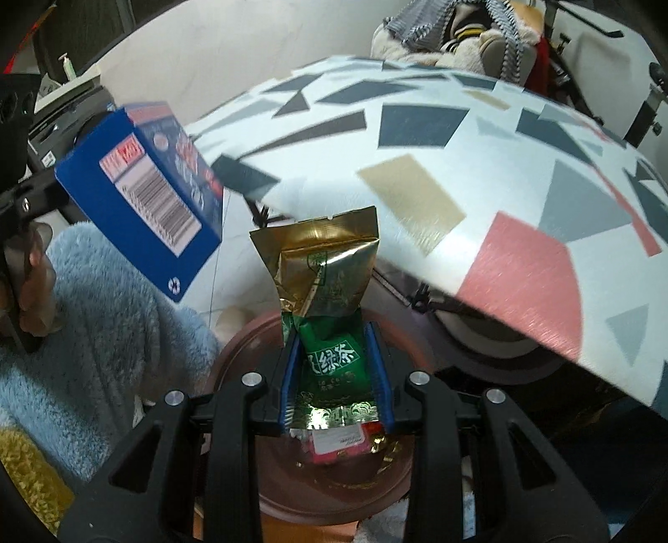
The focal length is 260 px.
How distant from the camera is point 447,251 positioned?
13.3 centimetres

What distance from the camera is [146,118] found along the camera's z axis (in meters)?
0.08

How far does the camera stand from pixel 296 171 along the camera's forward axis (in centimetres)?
20.0

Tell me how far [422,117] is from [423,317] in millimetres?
331

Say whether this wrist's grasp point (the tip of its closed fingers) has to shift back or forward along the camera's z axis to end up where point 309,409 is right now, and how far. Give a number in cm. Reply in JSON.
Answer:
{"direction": "back", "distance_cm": 2.4}

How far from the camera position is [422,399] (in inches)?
2.71

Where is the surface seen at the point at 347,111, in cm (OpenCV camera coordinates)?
(1.6, -18.8, 26.9)

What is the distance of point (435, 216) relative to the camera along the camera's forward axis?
147mm

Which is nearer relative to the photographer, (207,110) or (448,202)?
(448,202)

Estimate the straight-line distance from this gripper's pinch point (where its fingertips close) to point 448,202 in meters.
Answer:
0.11

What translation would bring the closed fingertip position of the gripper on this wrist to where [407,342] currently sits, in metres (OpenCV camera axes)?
(0.077, 0.043, 0.130)

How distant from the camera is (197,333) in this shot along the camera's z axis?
35.0 cm

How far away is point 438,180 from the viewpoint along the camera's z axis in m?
0.17

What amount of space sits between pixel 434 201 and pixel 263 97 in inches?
16.11

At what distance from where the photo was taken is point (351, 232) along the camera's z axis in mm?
107

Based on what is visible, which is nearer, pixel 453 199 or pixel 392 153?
pixel 453 199

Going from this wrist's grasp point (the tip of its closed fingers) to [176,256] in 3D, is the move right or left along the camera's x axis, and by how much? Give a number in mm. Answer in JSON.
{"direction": "left", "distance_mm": 62}

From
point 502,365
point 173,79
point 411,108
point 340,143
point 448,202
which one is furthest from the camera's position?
point 173,79

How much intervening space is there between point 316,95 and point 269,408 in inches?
16.00

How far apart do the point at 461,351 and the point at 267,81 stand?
70.3 cm

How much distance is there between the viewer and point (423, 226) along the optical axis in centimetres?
14.4

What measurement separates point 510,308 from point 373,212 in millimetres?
88

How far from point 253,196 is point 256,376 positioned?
0.16 metres

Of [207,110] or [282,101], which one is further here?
[207,110]

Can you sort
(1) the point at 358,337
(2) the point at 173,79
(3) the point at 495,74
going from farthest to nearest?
(2) the point at 173,79, (3) the point at 495,74, (1) the point at 358,337

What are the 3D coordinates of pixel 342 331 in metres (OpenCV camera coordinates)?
(0.004, 0.028, 0.111)

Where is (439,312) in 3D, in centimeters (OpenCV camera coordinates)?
(17.8, 7.6, 40.6)
